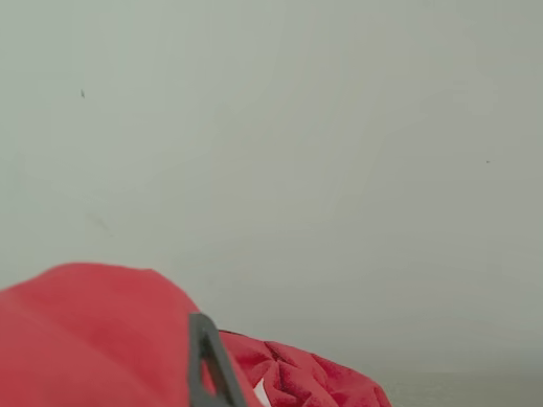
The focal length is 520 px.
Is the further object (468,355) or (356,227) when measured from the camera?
(468,355)

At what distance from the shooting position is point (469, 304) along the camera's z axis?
2.579ft

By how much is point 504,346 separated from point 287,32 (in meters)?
0.562

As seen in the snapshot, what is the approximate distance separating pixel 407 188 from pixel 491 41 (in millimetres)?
196

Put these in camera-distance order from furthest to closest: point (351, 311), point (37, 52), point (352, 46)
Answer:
1. point (351, 311)
2. point (352, 46)
3. point (37, 52)

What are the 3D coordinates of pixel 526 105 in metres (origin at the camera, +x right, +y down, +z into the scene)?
(0.317, -0.120, 0.732)

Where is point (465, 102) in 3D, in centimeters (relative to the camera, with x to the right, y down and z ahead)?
(23.6, -12.3, 71.4)

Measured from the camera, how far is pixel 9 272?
2.064 ft

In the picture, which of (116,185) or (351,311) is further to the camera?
(351,311)

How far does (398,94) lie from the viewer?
2.280 ft

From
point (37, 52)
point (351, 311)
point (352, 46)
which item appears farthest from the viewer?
point (351, 311)

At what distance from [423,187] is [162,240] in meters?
0.353

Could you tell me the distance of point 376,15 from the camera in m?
0.670

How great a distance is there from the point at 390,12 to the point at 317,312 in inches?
15.33

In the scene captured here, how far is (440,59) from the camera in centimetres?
69.7

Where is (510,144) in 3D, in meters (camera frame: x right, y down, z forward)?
(0.303, -0.072, 0.739)

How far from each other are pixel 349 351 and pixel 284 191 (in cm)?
26.6

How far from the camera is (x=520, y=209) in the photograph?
76.4 centimetres

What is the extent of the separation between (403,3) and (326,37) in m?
0.096

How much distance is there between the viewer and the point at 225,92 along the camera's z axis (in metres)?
0.653

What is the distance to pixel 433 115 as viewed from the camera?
2.330 feet

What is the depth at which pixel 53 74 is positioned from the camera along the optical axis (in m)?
0.607
